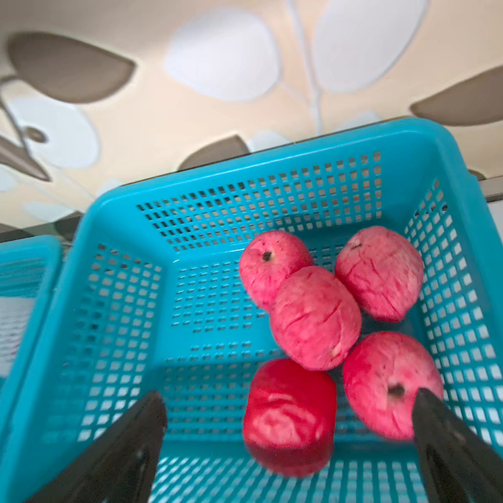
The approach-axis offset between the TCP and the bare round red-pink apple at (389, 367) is 0.075 metres.
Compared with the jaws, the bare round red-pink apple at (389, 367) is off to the right.
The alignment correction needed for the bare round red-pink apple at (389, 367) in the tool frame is 0.072 metres right and 0.066 metres down.
